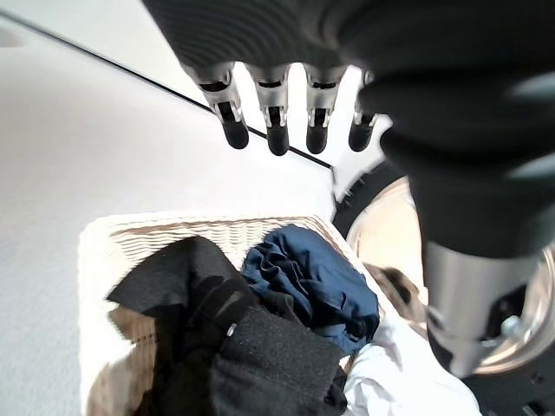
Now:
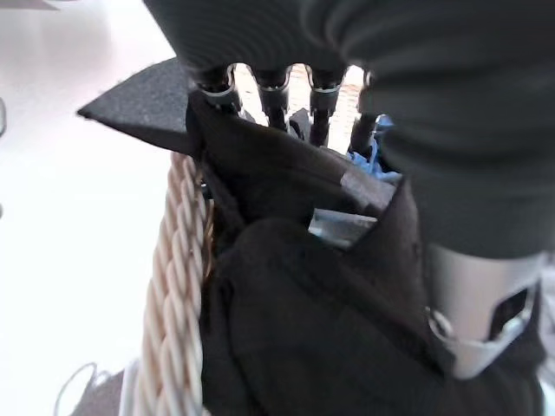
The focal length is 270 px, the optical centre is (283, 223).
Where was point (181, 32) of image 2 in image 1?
on the gripper
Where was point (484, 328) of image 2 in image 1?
on the gripper
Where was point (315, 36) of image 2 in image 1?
on the gripper
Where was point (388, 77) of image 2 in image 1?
on the gripper
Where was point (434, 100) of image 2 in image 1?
on the gripper
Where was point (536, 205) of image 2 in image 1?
on the gripper
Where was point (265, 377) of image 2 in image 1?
out of view
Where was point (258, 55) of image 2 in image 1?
on the gripper
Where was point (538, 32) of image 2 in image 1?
on the gripper
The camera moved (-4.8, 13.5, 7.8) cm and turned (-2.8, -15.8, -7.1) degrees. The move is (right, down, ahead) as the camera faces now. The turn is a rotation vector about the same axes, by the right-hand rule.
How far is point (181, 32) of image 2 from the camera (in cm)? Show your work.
Match in image 1: it moves with the camera, so can't triangulate
Depth ~ 7.7 cm
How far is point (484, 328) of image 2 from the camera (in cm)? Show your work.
Match in image 1: it moves with the camera, so can't triangulate
Depth ~ 7.6 cm
